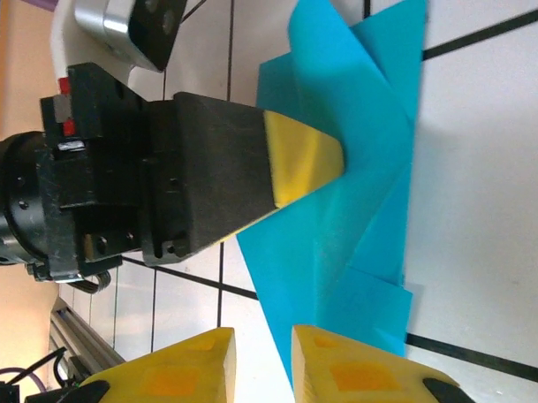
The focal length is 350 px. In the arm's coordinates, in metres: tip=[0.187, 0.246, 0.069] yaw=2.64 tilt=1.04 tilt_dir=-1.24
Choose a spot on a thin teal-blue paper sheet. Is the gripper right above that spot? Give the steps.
Thin teal-blue paper sheet: at (324, 258)
Spot straight below the gripper: (385, 322)
Error right in the picture ≈ -0.025 m
Error up in the picture ≈ 0.024 m
Picture right, in the arm's axes = (cos(yaw), sin(yaw)) = (cos(2.64), sin(2.64)) = (-0.877, 0.481)
Picture up, in the arm's axes = (-sin(yaw), cos(yaw)) = (-0.481, -0.877)
Move = error right × picture right + error up × picture up = -0.025 × (-0.877, 0.481) + 0.024 × (-0.481, -0.877) = (0.010, -0.033) m
New position = tip + move = (0.187, 0.246) + (0.010, -0.033) = (0.197, 0.213) m
Distance to move = √(0.010² + (-0.033)²) = 0.034 m
Lined up (within 0.02 m)? 0.034 ≥ 0.02, so no
